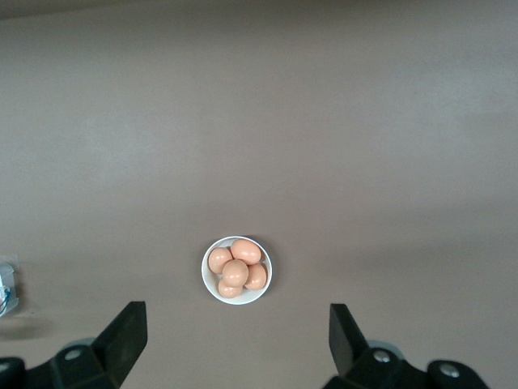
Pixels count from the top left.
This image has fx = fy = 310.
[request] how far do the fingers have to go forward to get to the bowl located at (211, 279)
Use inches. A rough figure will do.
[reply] ~15 inches
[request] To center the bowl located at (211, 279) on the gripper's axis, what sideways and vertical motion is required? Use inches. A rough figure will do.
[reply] 3 inches left; 5 inches down
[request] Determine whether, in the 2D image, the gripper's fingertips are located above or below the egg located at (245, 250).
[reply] below
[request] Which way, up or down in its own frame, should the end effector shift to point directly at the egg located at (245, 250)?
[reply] down
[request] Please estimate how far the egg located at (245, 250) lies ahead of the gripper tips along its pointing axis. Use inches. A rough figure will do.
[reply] ~14 inches
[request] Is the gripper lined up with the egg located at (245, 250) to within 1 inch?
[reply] no
